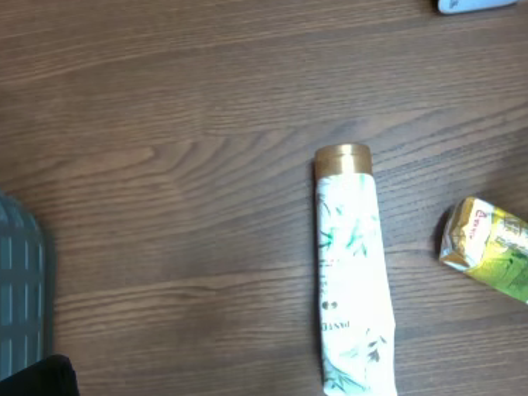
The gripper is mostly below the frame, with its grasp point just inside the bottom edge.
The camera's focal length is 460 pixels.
how far sideways is the white tube at [354, 291] from the tool tip
1: 36 mm right
2: 36 mm left
1

Moving forward 100 mm along where it's aimed, does the hand stay short of the white tube at [354, 291]?
1: Yes
2: No
1

